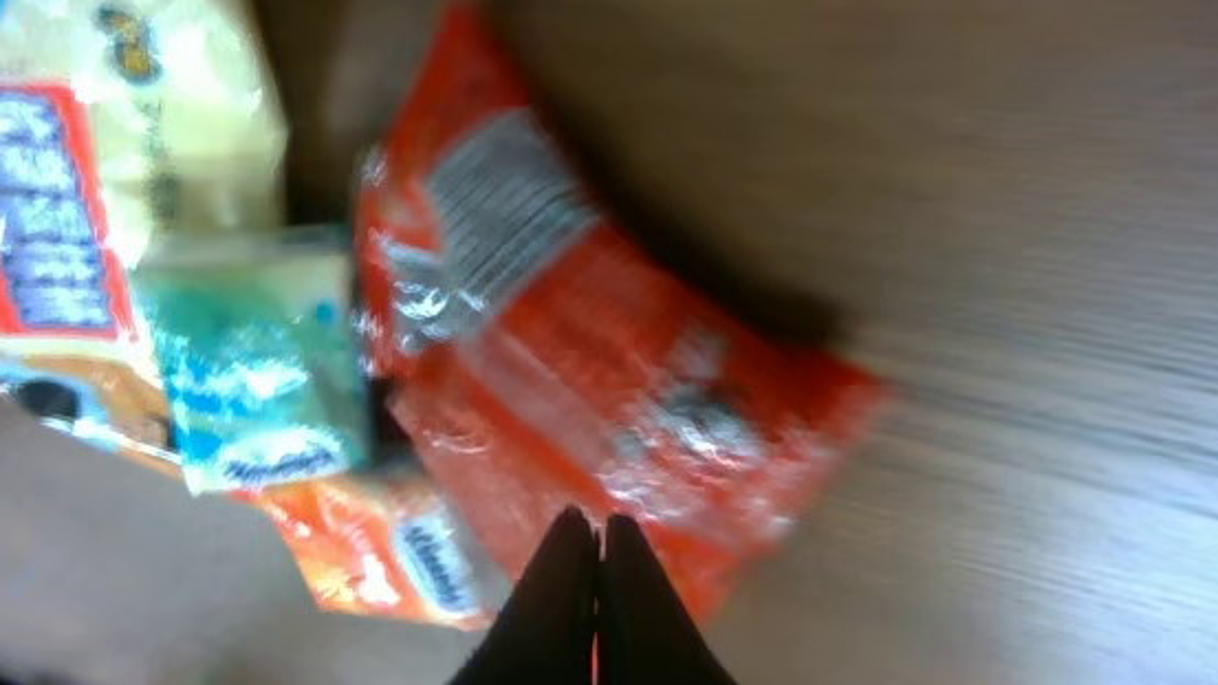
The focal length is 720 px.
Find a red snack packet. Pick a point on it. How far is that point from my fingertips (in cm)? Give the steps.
Where the fingertips would meet: pixel (591, 548), depth ≈ 9.5 cm
Red snack packet: pixel (595, 397), depth ≈ 13.4 cm
Ahead = object depth − fingertip depth = 13.4 − 9.5 = 3.9 cm
Right of the fingertips ≈ 0.1 cm
Down from the fingertips ≈ -1.4 cm
Straight-line distance = √(ahead² + right² + down²) = √(3.9² + 0.1² + (-1.4)²) = 4.1 cm
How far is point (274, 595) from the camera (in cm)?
29.6
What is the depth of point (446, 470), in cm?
15.8
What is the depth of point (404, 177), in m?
0.147
